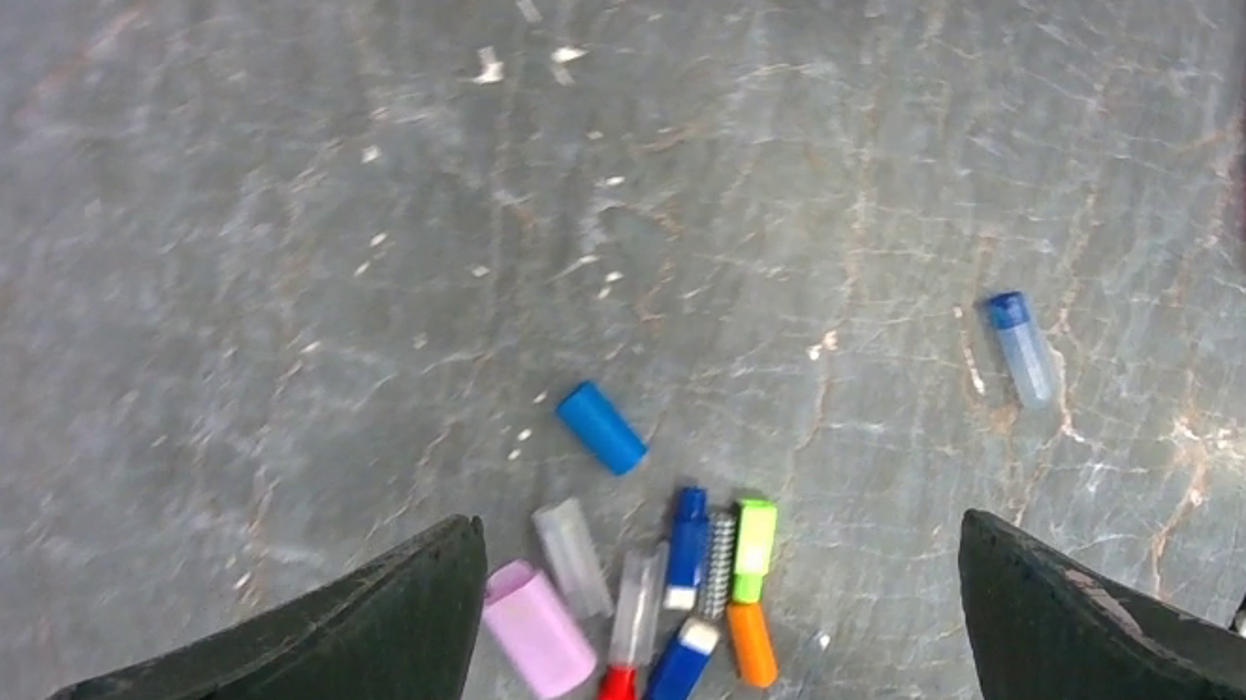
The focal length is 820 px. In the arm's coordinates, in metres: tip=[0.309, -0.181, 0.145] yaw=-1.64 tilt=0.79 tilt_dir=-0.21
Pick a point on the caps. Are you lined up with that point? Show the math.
Caps: at (644, 633)
Spot straight below the gripper: (668, 444)
Error right in the picture ≈ -0.010 m
Error up in the picture ≈ -0.065 m
Picture right, in the arm's axes = (cos(yaw), sin(yaw)) = (cos(-1.64), sin(-1.64)) = (-0.069, -0.998)
Picture up, in the arm's axes = (-sin(yaw), cos(yaw)) = (0.998, -0.069)
Move = error right × picture right + error up × picture up = -0.010 × (-0.069, -0.998) + (-0.065) × (0.998, -0.069) = (-0.064, 0.014) m
Target = tip + move = (0.309, -0.181) + (-0.064, 0.014) = (0.245, -0.167) m
Distance to move = √((-0.064)² + 0.014²) = 0.066 m
Lined up (within 0.02 m)? 0.066 ≥ 0.02, so no
